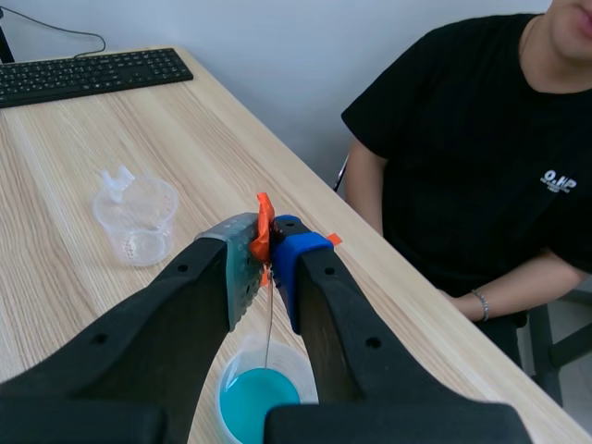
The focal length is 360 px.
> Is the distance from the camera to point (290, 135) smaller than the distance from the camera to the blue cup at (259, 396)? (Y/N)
N
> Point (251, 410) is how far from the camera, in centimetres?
36.5
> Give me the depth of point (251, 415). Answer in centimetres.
36.2
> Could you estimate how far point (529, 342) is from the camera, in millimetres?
1313
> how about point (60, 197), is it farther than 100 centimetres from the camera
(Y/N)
N
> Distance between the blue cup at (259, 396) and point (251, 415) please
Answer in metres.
0.020
